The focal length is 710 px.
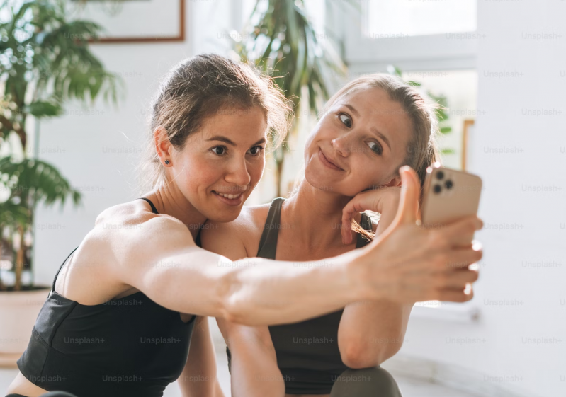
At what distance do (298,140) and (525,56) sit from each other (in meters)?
1.37

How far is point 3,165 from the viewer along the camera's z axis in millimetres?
2981

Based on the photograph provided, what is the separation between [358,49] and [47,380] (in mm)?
2833

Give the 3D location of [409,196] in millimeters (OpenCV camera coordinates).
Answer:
(142, -2, 801)

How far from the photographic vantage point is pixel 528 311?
2.64 meters

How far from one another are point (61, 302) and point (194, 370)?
35cm

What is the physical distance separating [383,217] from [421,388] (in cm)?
190

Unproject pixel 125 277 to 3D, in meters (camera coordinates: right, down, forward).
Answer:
(-0.24, 0.12, 1.06)

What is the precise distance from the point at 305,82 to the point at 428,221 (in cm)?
242

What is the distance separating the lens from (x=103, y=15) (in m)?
3.65

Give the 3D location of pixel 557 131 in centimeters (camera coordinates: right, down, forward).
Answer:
(94, -23, 246)

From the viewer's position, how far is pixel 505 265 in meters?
2.74

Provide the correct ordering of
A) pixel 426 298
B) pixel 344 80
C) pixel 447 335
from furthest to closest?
pixel 344 80, pixel 447 335, pixel 426 298

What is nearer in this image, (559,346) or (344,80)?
(559,346)

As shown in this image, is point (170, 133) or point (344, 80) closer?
point (170, 133)

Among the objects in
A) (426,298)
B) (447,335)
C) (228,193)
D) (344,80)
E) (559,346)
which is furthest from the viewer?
(344,80)

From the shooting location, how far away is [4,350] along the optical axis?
310cm

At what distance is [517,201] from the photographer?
2.66 metres

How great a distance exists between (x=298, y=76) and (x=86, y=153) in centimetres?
123

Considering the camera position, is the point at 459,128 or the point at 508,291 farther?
the point at 459,128

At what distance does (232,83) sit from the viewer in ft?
4.15

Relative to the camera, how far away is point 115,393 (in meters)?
1.23

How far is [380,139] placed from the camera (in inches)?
53.9
